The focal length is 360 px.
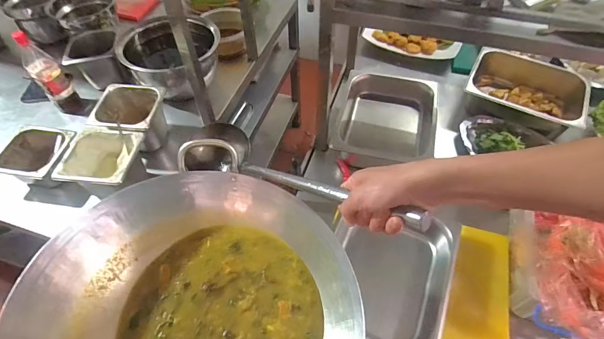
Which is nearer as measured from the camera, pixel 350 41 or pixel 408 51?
pixel 350 41

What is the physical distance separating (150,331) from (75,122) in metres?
0.920

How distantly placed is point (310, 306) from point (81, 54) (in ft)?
3.648

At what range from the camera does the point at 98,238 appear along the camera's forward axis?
619 mm

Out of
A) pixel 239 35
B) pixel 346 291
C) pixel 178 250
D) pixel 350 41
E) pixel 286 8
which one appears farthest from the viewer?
pixel 286 8

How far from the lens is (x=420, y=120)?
1.042m

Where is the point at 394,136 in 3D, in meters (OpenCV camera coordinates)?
(0.263, -0.094, 1.026)

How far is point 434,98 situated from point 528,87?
386 millimetres

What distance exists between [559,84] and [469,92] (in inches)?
11.40

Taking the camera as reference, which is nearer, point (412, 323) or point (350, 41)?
point (412, 323)

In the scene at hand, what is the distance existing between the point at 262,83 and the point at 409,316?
4.001ft

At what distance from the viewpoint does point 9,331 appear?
1.587 feet

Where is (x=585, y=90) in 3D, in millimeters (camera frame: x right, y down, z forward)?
(797, -222, 1009)

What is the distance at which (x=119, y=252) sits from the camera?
0.639 metres

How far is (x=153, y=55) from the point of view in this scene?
1206 millimetres

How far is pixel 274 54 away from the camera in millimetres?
1792

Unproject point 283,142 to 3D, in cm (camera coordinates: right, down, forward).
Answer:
(-11.1, -16.0, 213.6)

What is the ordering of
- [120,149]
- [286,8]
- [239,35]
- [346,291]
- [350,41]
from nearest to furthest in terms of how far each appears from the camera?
1. [346,291]
2. [120,149]
3. [350,41]
4. [239,35]
5. [286,8]

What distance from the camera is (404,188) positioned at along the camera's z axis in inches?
15.21

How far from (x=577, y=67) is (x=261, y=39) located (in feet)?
3.873

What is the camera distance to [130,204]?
25.89 inches

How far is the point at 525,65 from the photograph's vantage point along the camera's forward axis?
118.3cm
